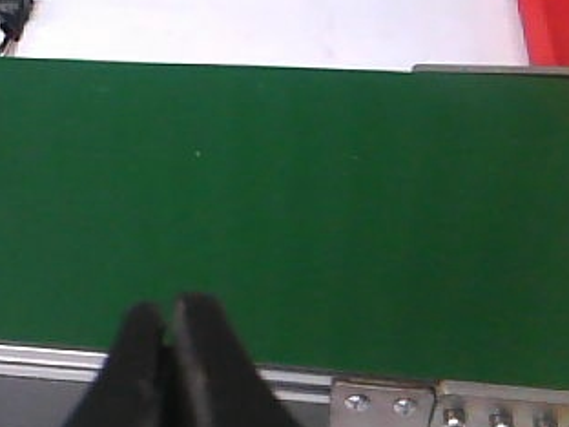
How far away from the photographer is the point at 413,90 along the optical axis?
39.4cm

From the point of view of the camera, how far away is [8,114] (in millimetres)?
380

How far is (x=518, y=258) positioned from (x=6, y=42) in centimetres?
31.8

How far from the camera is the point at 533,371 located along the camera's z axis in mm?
314

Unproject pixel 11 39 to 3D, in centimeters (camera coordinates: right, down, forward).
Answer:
(-16.1, -10.2, 51.1)

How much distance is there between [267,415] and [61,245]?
266mm

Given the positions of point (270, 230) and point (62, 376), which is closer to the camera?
point (62, 376)

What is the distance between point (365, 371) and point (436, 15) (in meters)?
0.286

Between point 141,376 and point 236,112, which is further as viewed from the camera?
point 236,112

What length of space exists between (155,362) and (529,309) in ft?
0.832

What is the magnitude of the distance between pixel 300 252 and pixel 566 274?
0.304ft

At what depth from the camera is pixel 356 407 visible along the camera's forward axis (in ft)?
1.041

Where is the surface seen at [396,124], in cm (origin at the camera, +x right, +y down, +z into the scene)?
(4.6, -3.7, 38.1)

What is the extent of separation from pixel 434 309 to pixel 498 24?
0.843 ft

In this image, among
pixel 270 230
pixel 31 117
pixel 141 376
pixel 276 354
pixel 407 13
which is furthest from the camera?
pixel 407 13

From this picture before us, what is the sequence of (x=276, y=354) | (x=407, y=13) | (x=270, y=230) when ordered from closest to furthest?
(x=276, y=354), (x=270, y=230), (x=407, y=13)

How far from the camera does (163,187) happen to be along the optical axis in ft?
1.176

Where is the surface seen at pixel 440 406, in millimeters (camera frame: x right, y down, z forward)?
(49, 62, 311)

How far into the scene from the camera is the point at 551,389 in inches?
12.21

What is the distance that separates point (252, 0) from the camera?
54.1 centimetres

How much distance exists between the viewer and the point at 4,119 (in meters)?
0.378

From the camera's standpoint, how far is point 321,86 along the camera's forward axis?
15.53 inches

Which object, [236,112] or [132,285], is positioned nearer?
[132,285]
